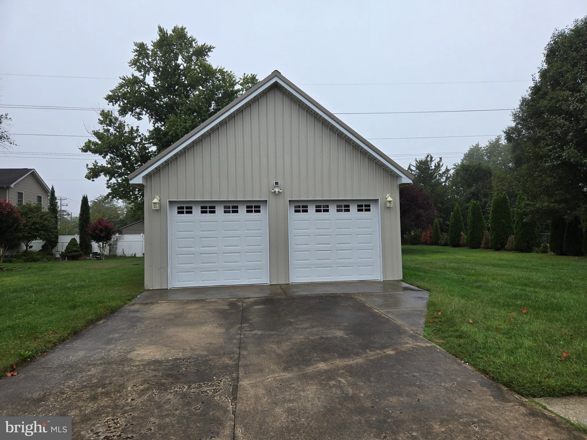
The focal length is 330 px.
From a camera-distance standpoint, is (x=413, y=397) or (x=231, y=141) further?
(x=231, y=141)

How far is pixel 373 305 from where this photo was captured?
647cm

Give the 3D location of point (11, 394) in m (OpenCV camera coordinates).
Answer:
(-2.60, 1.61, 3.02)

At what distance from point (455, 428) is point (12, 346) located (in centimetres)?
508

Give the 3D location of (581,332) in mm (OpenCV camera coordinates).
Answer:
(3904, 1520, 4430)

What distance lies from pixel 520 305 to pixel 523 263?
28.1ft

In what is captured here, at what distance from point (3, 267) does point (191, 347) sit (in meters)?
16.2

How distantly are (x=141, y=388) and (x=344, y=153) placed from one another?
7.62 metres

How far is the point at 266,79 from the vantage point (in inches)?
350

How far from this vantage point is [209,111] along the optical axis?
20.5m

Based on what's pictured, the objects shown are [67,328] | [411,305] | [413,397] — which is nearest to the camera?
[413,397]

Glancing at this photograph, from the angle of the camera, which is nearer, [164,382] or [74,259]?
[164,382]

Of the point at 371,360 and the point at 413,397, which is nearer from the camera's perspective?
the point at 413,397

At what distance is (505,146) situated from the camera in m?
49.5

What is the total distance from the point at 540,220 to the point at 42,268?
25348mm

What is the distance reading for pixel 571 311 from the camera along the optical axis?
5512 mm

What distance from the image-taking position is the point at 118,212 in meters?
62.6

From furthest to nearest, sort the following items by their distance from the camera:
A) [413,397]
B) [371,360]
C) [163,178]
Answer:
[163,178] > [371,360] > [413,397]

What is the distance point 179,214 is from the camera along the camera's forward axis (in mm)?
8828

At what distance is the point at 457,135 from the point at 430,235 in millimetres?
20328

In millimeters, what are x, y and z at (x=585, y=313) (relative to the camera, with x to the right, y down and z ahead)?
(4824, 1540, 5398)

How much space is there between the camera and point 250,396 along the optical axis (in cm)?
294

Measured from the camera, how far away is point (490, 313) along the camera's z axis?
546 cm
